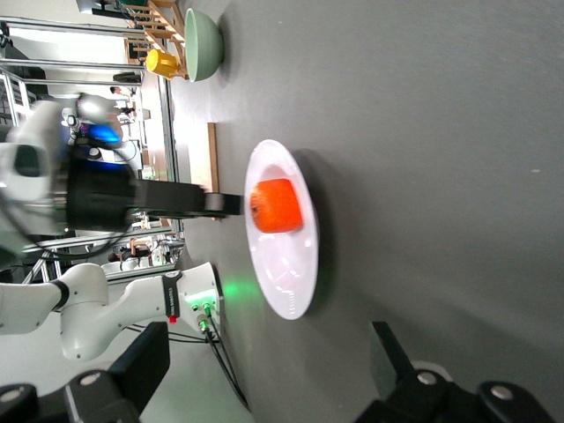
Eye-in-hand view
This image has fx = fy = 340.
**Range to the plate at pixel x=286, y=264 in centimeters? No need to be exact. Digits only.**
44

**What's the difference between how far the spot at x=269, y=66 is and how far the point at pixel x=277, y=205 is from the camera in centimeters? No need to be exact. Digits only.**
9

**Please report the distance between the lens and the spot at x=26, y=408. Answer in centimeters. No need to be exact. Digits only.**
10

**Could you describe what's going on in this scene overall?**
The view, turned on its side, shows a grey tabletop with robot arms working around a white oval dish that holds a bright orange-red object. A green bowl, a yellow cup and a wooden rack stand near the table's edge. Behind them is a room with metal framing and more equipment.

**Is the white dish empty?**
No, there's an orange-red object on it.

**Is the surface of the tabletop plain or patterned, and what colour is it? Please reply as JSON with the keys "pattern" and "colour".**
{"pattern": "plain", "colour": "grey"}

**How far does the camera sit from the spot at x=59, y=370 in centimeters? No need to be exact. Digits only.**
84

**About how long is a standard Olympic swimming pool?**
An Olympic swimming pool is 50 metres long.

